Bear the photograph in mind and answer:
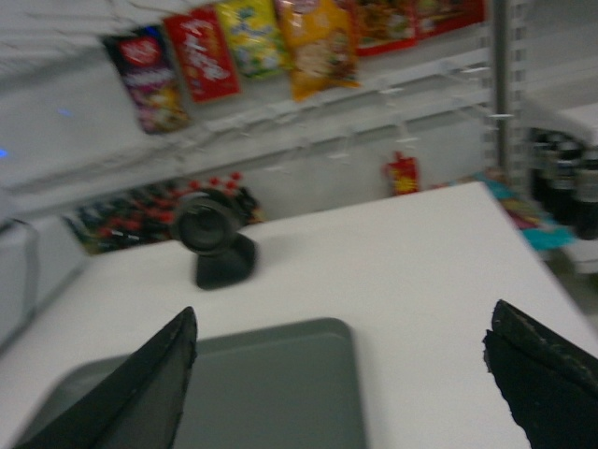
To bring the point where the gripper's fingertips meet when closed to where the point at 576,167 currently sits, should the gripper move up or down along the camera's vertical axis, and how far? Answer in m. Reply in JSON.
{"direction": "up", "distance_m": 0.174}

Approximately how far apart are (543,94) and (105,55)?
1239mm

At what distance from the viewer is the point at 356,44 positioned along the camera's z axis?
38.62 inches

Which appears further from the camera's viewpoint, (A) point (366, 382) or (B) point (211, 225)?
(B) point (211, 225)

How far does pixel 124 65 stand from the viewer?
106.1 centimetres

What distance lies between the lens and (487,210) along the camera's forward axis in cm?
55.4

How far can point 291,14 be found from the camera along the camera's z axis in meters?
0.949

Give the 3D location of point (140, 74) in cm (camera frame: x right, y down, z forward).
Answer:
(-47.7, -44.9, 106.5)

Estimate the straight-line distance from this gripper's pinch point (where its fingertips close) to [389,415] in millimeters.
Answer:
264

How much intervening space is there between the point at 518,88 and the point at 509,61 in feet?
0.264

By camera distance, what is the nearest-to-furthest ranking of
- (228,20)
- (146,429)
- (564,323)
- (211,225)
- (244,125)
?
(146,429) → (564,323) → (211,225) → (228,20) → (244,125)

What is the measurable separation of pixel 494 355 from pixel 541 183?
1145mm

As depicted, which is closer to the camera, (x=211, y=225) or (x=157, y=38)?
(x=211, y=225)

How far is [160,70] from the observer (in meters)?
1.052

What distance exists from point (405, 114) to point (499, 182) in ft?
1.128

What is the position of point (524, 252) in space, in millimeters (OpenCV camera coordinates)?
(265, 26, 452)

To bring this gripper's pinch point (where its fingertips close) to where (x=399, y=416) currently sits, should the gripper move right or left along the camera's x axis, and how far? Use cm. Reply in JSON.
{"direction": "right", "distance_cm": 7.0}

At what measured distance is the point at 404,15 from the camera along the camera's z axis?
94.2 centimetres

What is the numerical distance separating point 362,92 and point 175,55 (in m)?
0.536

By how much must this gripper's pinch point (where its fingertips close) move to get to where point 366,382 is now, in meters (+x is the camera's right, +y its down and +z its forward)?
(0.048, 0.121, 0.253)

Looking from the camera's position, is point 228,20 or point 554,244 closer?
point 554,244

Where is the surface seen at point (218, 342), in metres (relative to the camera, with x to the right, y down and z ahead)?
(-0.102, 0.130, 0.431)

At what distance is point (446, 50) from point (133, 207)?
1.029 metres

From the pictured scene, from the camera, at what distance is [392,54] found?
3.376 ft

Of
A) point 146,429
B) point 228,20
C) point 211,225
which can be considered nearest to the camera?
point 146,429

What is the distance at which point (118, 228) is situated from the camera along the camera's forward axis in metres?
1.111

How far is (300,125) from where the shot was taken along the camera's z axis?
1152 mm
